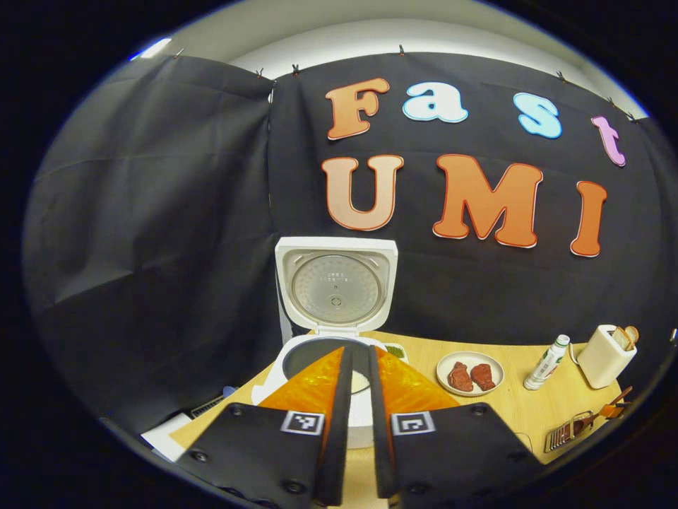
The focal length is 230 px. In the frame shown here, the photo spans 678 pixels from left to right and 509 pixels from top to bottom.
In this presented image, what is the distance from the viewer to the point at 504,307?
585 millimetres

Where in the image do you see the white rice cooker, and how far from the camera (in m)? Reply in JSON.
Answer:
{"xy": [302, 356], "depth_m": 0.459}

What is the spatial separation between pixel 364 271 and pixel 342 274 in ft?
0.149

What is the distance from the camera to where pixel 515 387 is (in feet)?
1.155

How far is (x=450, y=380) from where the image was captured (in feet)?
1.446

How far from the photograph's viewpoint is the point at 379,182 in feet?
2.438

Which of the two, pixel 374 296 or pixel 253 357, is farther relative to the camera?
pixel 253 357

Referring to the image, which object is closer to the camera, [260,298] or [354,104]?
[354,104]

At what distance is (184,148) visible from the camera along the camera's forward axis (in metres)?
0.552

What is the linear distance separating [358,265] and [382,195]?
42.2cm

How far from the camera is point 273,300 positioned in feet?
3.553

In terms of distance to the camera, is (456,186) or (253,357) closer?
(456,186)

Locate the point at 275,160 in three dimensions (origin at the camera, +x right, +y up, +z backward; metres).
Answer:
(-0.299, 0.492, -0.932)

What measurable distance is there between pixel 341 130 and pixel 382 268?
2.271ft

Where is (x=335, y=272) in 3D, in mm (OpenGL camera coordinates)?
(-7, -41, -450)

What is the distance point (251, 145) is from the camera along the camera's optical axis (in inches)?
33.00

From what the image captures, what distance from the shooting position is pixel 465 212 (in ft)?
1.979

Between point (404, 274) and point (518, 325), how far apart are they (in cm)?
47.8
